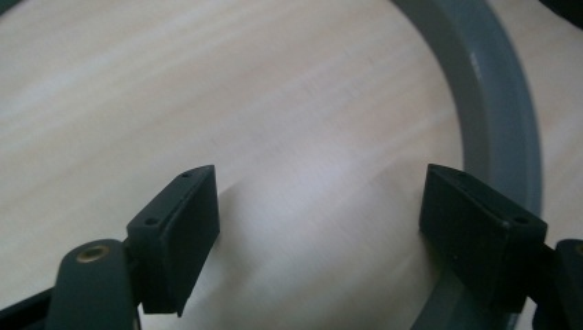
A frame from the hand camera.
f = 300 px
### Quick one: the surface at (x=204, y=91) or the surface at (x=475, y=175), which is farther out from the camera? Tell me briefly.
The surface at (x=204, y=91) is further away.

### The surface at (x=370, y=96) — depth? Tell me briefly.
I'd estimate 12.5 centimetres.

### What depth would a depth sensor at the camera report for the surface at (x=381, y=54)? Tell me briefly.
Depth: 13.2 centimetres.

